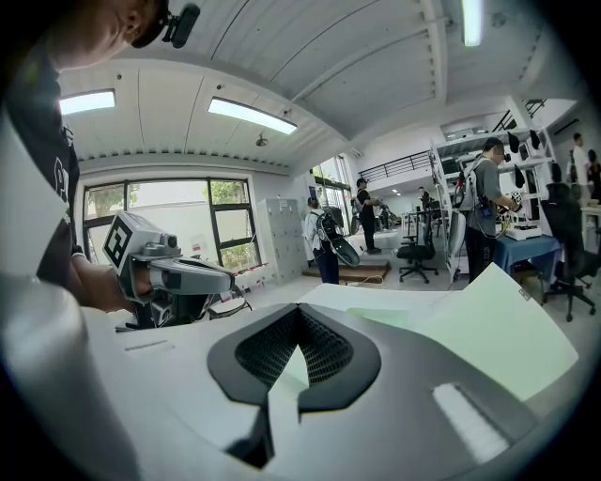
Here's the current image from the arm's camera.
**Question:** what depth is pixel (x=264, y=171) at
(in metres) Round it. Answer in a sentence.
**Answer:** From where the picture was taken, pixel (x=264, y=171) is about 3.3 m away.

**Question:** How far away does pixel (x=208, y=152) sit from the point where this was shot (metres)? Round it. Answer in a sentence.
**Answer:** From the lens, pixel (x=208, y=152) is about 2.3 m away.

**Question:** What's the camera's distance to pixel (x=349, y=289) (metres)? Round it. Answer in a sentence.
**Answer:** Pixel (x=349, y=289) sits 0.7 m from the camera.

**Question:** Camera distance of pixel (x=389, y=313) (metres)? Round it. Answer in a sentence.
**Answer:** Pixel (x=389, y=313) lies at roughly 0.4 m from the camera.

